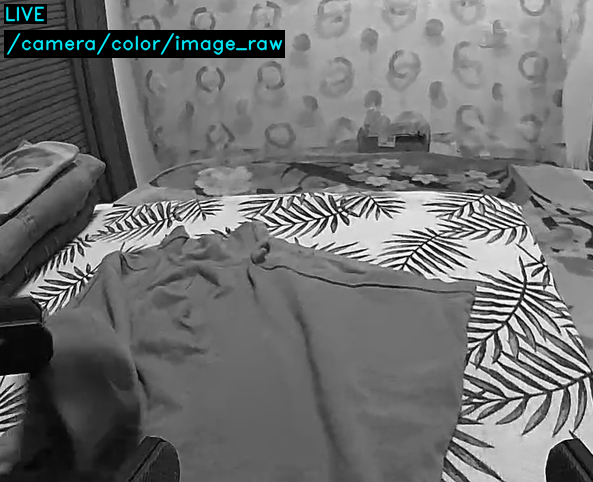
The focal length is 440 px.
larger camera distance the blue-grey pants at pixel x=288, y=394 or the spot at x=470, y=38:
The spot at x=470, y=38.
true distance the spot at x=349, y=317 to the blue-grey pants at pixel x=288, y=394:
7.4 centimeters.
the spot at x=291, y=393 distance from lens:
24.0 centimeters.
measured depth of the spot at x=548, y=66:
168.2 centimeters.
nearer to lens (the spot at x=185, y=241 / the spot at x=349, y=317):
The spot at x=349, y=317.
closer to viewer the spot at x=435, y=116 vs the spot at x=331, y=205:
The spot at x=331, y=205.
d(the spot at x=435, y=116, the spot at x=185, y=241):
179.4 centimeters.
